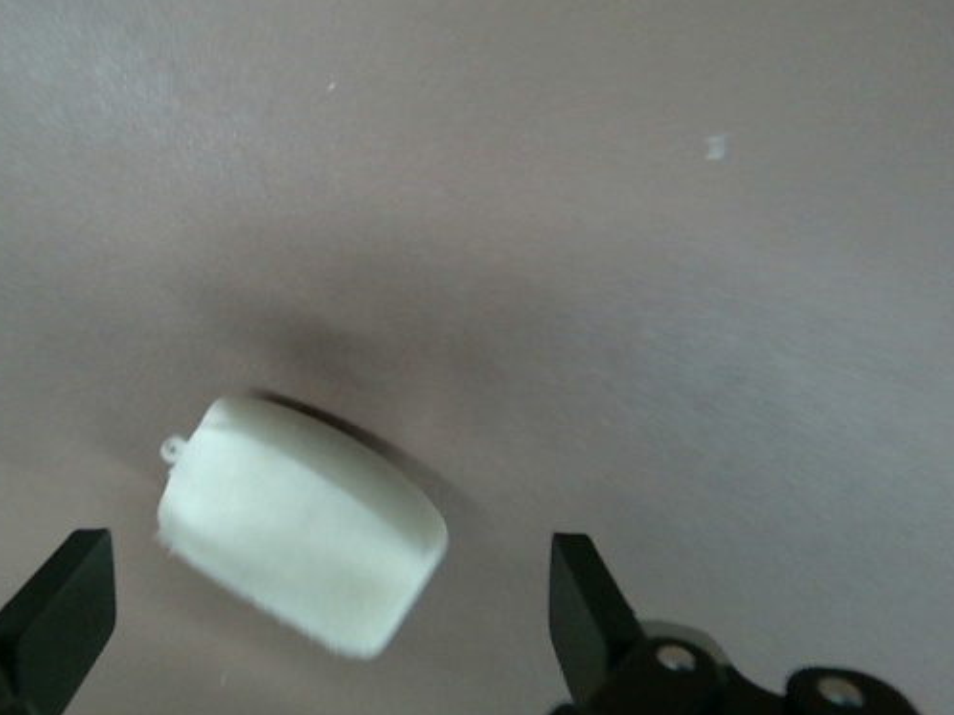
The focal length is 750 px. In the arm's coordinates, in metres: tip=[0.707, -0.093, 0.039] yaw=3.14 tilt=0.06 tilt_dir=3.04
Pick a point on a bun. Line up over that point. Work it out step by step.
Bun: pixel (305, 528)
Where the gripper would land: (331, 576)
Gap right in the picture ≈ -0.005 m
Gap up in the picture ≈ 0.012 m
Picture right, in the arm's axes = (cos(yaw), sin(yaw)) = (cos(3.14), sin(3.14)) = (-1.000, 0.002)
Picture up, in the arm's axes = (-sin(yaw), cos(yaw)) = (-0.002, -1.000)
Move = gap right * picture right + gap up * picture up = -0.005 * (-1.000, 0.002) + 0.012 * (-0.002, -1.000) = (0.005, -0.012) m
New position = tip + move = (0.707, -0.093) + (0.005, -0.012) = (0.712, -0.105) m
Distance to move = sqrt(0.005^2 + (-0.012)^2) = 0.013 m
Lined up before the move (within 0.02 m)? 0.013 < 0.02, so yes
